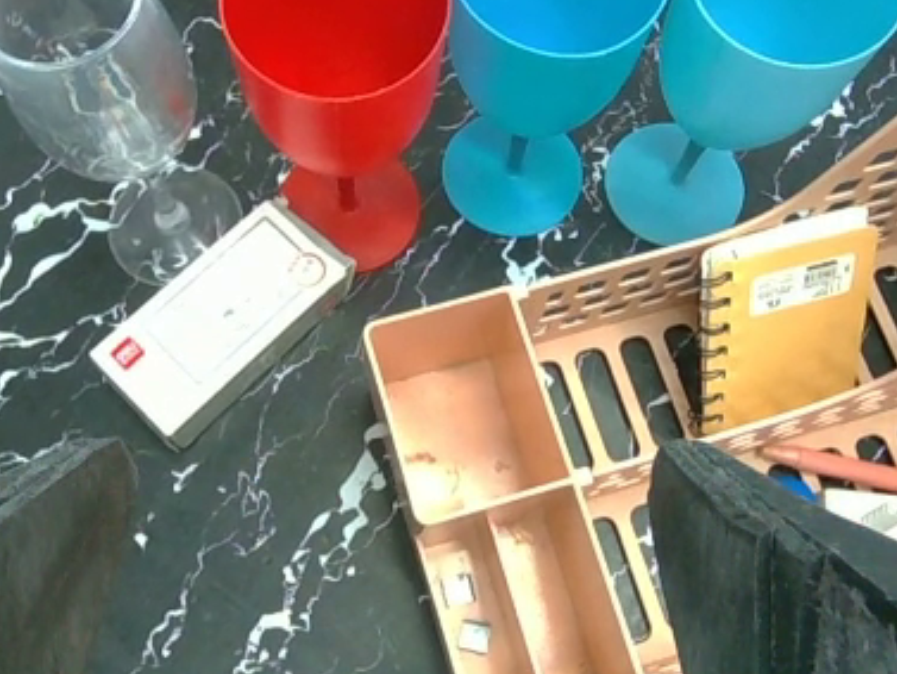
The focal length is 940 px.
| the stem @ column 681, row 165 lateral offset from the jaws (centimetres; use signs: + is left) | -14 |
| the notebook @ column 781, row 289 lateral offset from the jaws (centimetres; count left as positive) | -16 |
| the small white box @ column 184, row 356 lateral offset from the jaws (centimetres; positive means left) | 10 |
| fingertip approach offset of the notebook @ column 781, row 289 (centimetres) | 19 |
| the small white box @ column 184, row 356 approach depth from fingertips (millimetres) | 189 |
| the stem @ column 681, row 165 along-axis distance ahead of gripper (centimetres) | 30 |
